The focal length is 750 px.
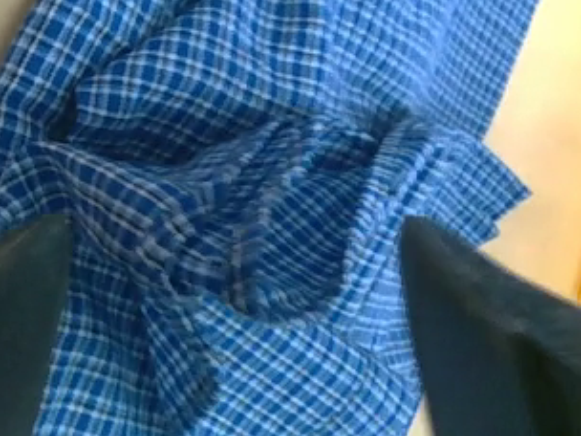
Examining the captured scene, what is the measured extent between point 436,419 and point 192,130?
0.110 m

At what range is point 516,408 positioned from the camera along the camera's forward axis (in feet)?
0.295

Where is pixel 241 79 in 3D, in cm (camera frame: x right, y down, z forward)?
(-1.5, -4.1, 21.7)

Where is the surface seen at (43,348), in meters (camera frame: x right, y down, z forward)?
(-0.046, 0.024, 0.139)

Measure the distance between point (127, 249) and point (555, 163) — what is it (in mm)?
422

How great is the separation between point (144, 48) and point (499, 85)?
0.704ft

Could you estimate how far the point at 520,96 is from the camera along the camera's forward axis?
454mm

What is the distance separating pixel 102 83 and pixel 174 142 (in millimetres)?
29

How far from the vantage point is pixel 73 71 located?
18.5 cm

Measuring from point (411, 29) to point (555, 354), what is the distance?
0.225 metres

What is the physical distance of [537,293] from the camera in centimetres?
10.4

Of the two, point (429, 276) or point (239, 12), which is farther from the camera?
point (239, 12)

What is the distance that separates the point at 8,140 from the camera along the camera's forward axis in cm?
18.0

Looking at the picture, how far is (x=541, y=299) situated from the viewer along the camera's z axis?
10.1 centimetres

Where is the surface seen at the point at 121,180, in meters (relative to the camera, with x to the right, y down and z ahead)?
(-0.040, -0.009, 0.176)

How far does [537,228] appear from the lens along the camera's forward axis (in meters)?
0.540

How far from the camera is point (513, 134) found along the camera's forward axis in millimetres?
458

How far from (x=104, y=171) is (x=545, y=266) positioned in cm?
46.4

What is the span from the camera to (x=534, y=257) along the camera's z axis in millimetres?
547
